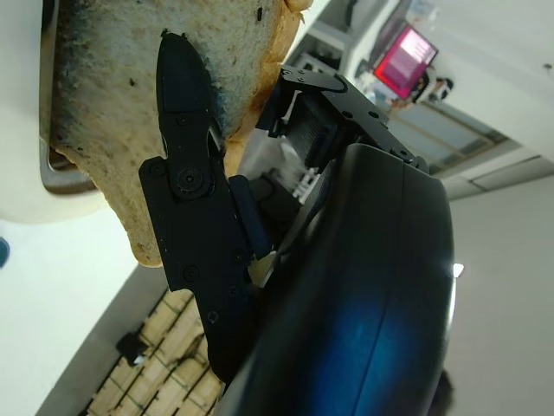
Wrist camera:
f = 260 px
Input: Checking: how far is the spot at <20, 373> from my camera right now?
Output: 43.6 cm.
Input: What's the spatial distance between the spot at <415, 71> and the spot at <54, 320>?
Output: 182.1 cm.
Input: Can you measure the spot at <399, 80> to the spot at <15, 234>?
Output: 173.0 cm.
Input: I'd like to know how much farther the spot at <12, 360> is than the spot at <15, 234> from where the camera is.
Output: 11.5 cm.
Input: So how far away from us is the spot at <54, 320> in this picture?
Output: 44.0 cm.
Input: Which is closer to where the photo was taken from, the spot at <415, 71> or the spot at <318, 56>?
Output: The spot at <415, 71>.
